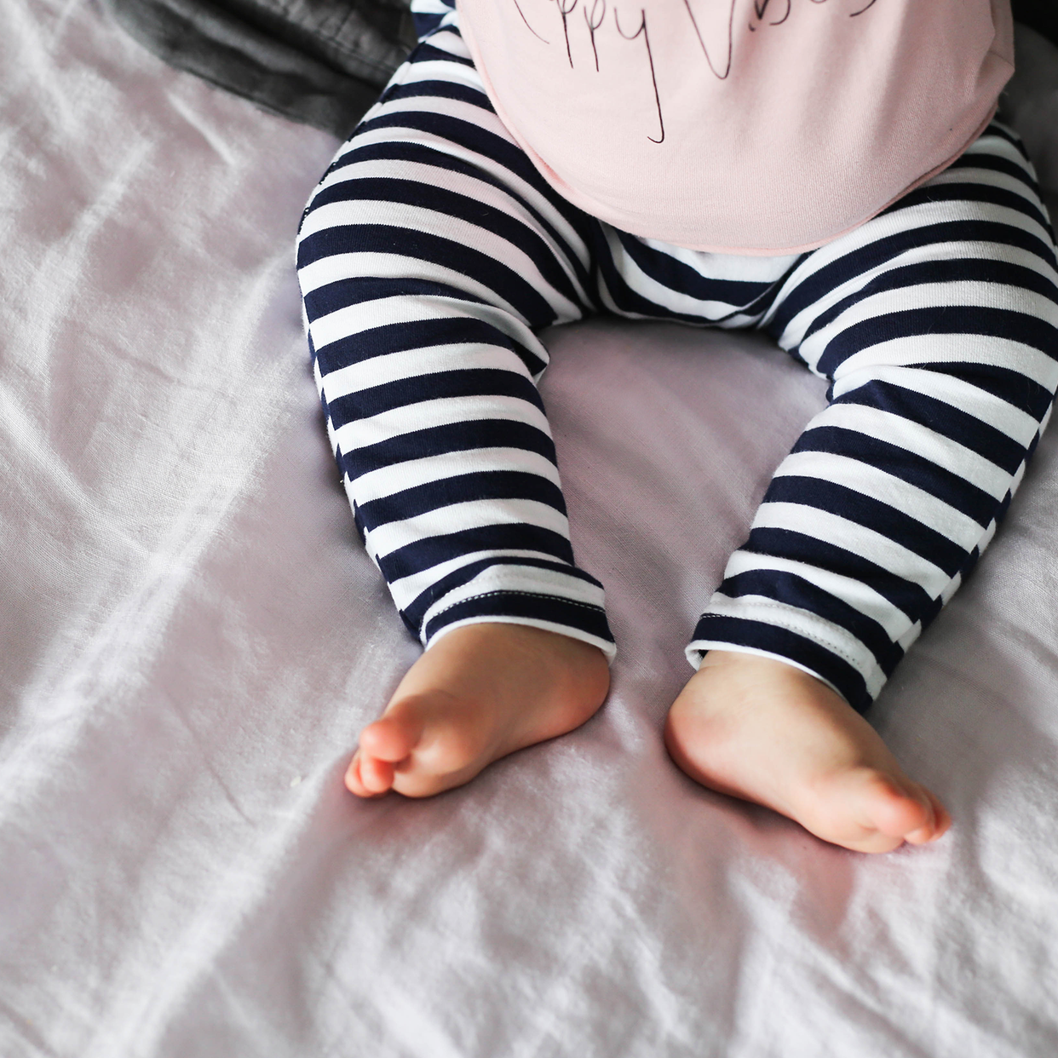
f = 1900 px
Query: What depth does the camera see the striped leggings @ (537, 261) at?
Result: Estimated at 74.6 cm.
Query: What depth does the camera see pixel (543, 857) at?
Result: Estimated at 60.1 cm.
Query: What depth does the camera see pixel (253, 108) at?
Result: Estimated at 82.6 cm.
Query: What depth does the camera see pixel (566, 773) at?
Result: Estimated at 62.8 cm.
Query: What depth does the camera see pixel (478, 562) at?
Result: Estimated at 66.6 cm.
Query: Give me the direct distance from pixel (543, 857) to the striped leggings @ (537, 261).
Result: The distance is about 24.9 cm.
